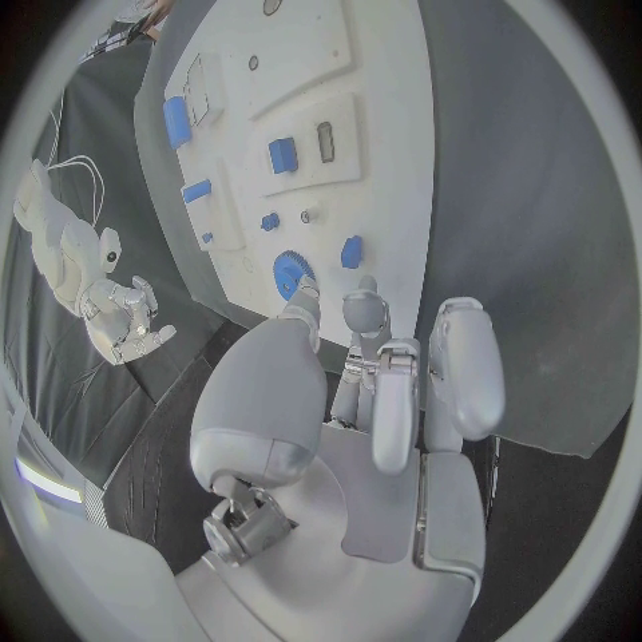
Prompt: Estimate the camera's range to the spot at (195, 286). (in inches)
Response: about 20.3 inches

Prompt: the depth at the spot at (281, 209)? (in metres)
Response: about 0.179 metres

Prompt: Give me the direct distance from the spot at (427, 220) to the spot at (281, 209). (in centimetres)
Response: about 14.5 centimetres

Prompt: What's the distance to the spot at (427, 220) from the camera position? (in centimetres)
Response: about 11.2 centimetres

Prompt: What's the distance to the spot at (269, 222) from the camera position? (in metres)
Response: about 0.182 metres

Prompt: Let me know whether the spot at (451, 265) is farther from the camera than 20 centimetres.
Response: no

